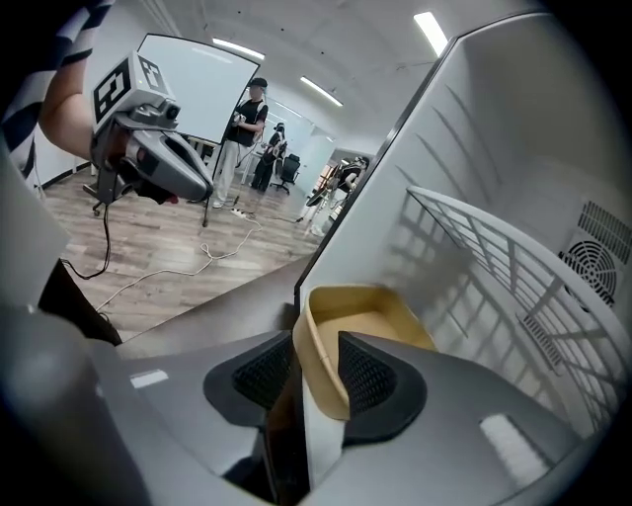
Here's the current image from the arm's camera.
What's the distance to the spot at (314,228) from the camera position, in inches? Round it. 109 in
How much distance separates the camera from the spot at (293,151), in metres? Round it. 3.88 m
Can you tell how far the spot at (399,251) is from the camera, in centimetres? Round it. 17 cm
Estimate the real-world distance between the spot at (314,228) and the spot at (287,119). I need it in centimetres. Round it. 350 cm
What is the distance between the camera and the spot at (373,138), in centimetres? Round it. 312 cm
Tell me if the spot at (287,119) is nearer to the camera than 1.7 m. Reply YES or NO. NO
